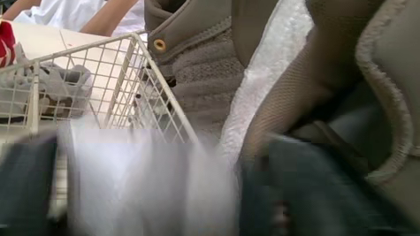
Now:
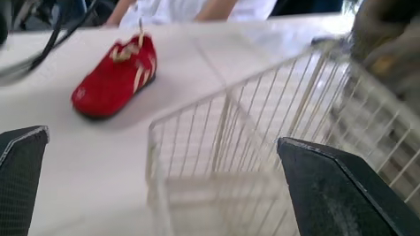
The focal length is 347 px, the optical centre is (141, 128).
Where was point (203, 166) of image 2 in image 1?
hidden
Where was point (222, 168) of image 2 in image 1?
hidden
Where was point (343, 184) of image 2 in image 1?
on the gripper
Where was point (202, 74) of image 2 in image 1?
hidden
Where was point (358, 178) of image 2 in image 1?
on the gripper
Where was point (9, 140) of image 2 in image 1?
on the gripper
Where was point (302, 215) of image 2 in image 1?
on the gripper
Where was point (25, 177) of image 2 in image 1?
on the gripper
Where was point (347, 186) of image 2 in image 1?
on the gripper
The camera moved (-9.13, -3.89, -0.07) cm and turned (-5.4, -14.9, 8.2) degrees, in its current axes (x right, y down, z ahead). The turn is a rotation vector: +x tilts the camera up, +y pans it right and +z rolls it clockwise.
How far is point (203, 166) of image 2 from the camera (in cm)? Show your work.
Match in image 1: hidden, so can't triangulate
Estimated depth: about 39.0 cm
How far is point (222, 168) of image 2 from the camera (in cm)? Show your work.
Match in image 1: hidden, so can't triangulate
Estimated depth: about 37.6 cm
